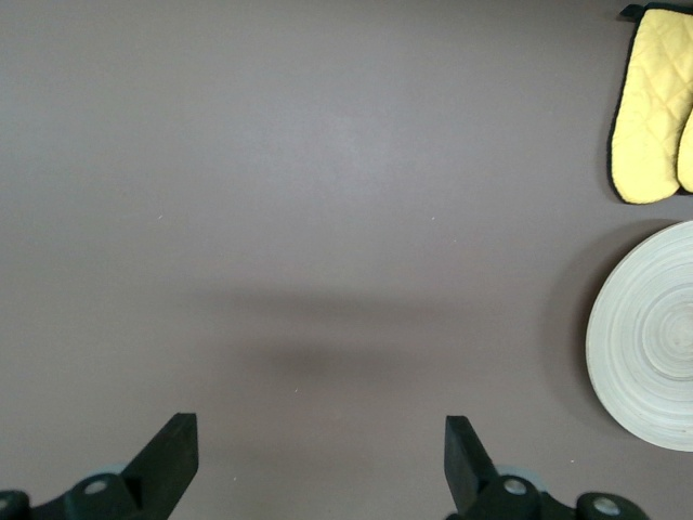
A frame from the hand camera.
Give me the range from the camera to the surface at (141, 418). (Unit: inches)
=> about 21.7 in
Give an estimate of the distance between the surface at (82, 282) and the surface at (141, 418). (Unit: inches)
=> about 7.6 in
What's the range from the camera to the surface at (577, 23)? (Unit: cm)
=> about 50.1 cm
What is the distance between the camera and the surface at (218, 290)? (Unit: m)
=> about 0.532 m
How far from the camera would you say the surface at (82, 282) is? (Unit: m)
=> about 0.528 m
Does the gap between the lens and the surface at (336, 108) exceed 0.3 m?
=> yes
